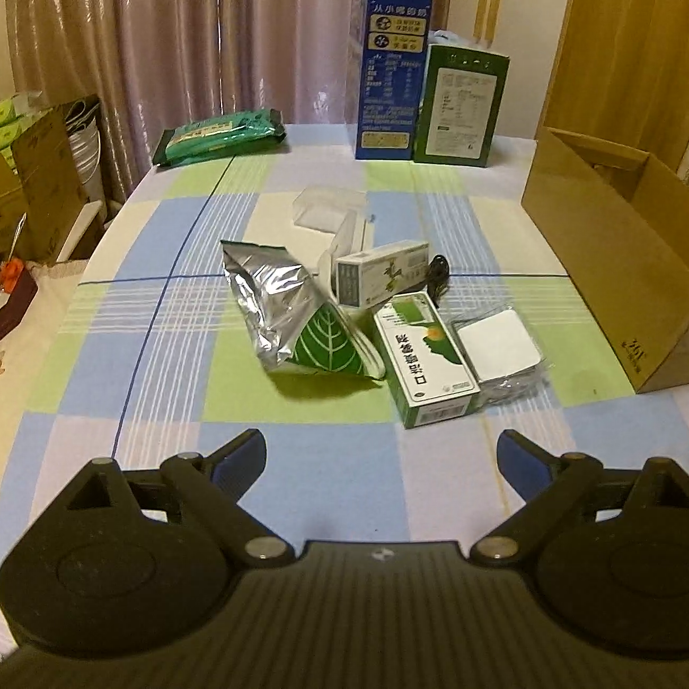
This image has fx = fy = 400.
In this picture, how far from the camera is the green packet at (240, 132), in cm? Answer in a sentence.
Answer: The camera sees the green packet at (240, 132) at a depth of 53.4 centimetres.
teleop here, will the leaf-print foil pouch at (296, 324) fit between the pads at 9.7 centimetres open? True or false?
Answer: true
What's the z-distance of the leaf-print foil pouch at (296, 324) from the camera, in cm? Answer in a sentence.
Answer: Seen from the camera, the leaf-print foil pouch at (296, 324) lies at a depth of 29.0 centimetres.
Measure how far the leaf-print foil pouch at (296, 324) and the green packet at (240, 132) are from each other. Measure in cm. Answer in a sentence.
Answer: The leaf-print foil pouch at (296, 324) and the green packet at (240, 132) are 42.9 centimetres apart.
